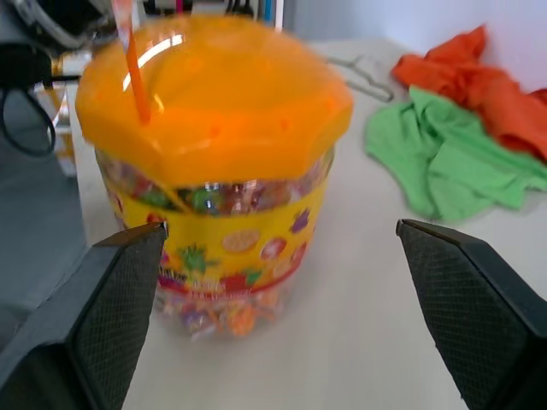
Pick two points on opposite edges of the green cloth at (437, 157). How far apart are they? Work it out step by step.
Actual size ~ 23.8 cm
Opposite edges: (376, 113), (506, 207)
Apparent size = sqrt((506 - 376)**2 + (207 - 113)**2) = 160 px
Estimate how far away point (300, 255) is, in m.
0.232
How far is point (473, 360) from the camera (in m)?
0.067
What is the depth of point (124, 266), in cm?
7.2
